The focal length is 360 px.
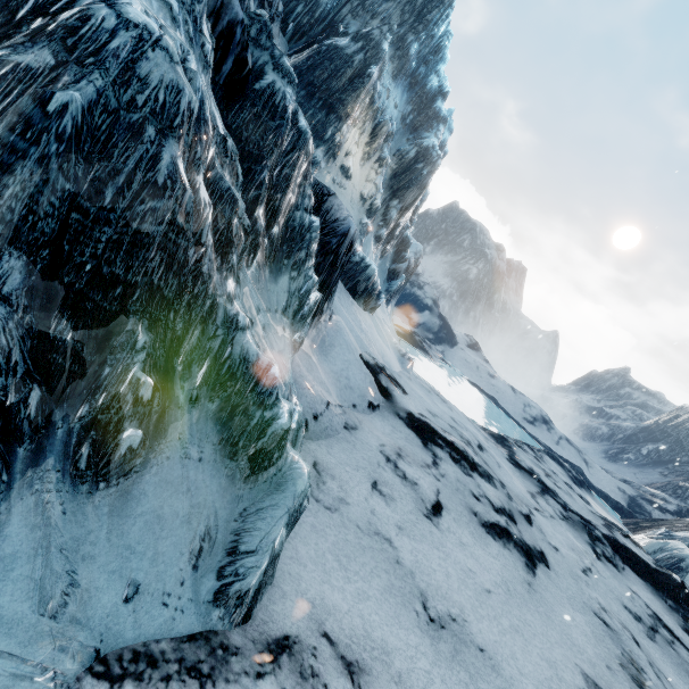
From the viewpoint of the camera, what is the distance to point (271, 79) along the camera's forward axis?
4.55 m

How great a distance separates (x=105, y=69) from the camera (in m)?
1.87

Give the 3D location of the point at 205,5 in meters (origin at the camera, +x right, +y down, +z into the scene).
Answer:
(-1.19, -2.90, 3.08)

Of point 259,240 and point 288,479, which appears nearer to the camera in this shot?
point 288,479

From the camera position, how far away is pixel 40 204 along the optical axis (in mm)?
1836

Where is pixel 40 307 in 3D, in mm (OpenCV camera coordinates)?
(-1630, -199, 1965)

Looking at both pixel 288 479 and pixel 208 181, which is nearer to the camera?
pixel 208 181

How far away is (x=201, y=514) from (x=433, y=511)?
5067 millimetres

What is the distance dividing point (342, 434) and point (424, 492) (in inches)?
77.6

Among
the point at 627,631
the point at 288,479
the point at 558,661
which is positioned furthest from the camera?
the point at 627,631

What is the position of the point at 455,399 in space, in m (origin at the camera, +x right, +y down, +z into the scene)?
(7.57, 3.75, 24.79)

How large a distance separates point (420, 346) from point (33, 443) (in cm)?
3151

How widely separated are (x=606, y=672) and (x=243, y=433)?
26.6ft

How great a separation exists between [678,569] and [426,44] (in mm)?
29008

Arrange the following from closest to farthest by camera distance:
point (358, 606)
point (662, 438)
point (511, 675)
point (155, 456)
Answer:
point (155, 456) → point (358, 606) → point (511, 675) → point (662, 438)

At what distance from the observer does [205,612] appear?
8.89ft

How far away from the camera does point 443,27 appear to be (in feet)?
56.2

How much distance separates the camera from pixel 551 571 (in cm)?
867

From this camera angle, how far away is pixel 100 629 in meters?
2.18

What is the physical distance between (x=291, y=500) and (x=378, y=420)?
5.54 meters

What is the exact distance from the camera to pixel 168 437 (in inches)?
112

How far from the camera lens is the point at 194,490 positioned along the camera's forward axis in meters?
2.97

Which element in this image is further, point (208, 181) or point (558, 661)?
point (558, 661)
